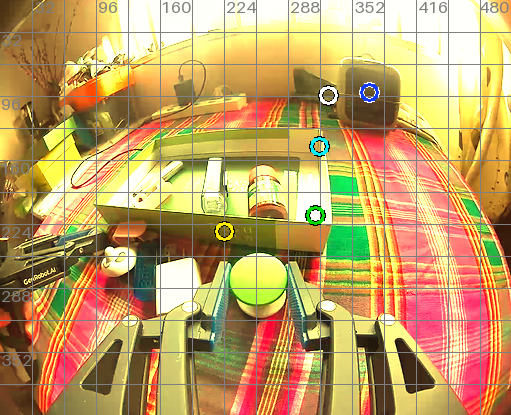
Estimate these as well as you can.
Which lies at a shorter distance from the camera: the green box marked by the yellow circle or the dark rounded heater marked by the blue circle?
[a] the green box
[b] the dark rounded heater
a
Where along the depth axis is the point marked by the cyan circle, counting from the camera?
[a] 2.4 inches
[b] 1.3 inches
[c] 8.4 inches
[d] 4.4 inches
c
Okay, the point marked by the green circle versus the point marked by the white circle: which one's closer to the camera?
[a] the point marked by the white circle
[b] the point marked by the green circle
b
